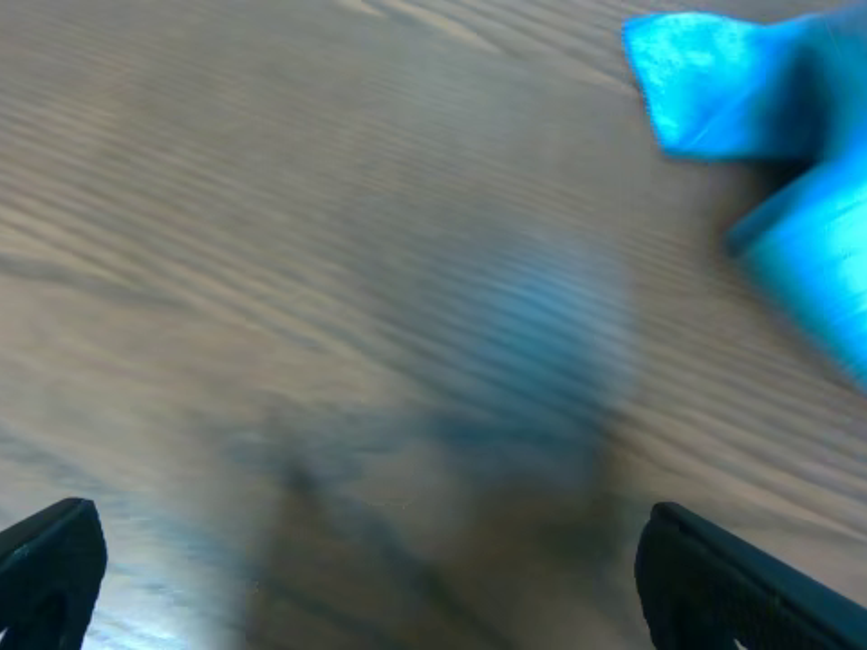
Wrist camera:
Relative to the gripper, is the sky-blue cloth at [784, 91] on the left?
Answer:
No.
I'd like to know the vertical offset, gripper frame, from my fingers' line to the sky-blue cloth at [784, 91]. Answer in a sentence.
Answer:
Move 5 cm up.
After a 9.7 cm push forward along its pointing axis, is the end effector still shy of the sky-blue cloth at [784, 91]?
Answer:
Yes.
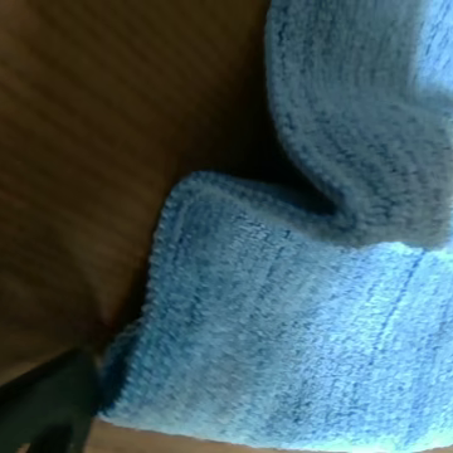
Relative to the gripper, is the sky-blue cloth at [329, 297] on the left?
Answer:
No.
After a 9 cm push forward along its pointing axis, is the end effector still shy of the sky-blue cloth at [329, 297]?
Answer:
No.
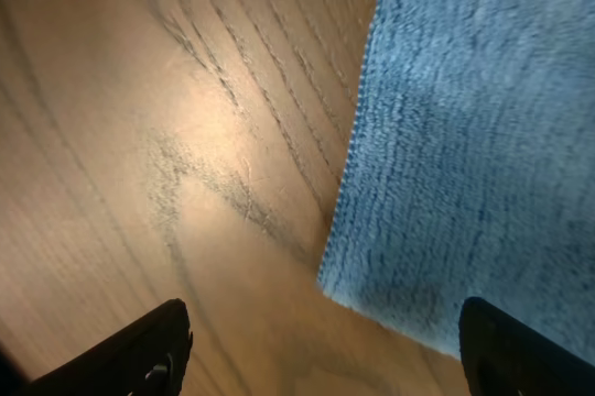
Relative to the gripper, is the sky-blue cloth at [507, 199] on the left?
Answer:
No.
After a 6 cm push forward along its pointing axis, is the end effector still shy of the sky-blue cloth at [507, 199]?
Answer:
No.
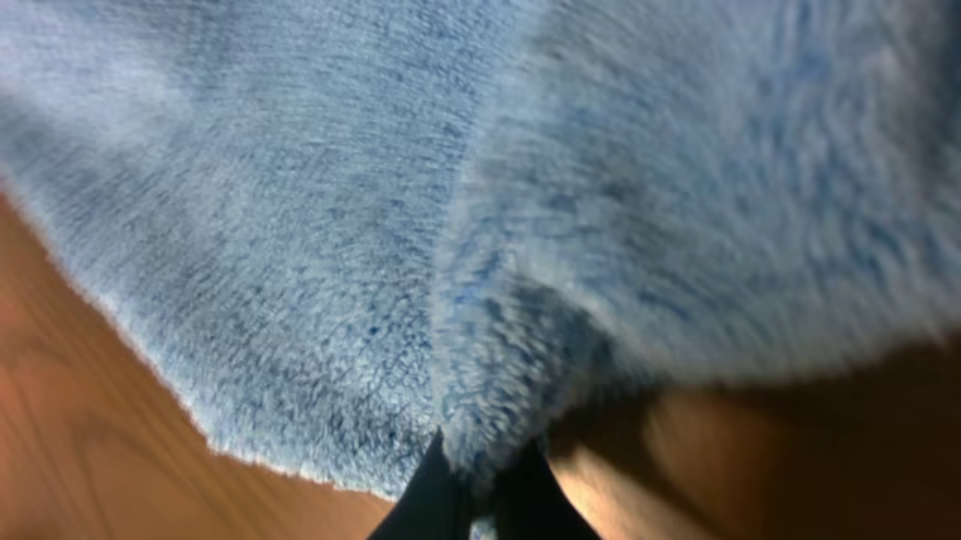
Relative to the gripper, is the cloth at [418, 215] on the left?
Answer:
Yes.
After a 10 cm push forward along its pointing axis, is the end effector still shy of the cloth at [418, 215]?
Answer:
No.
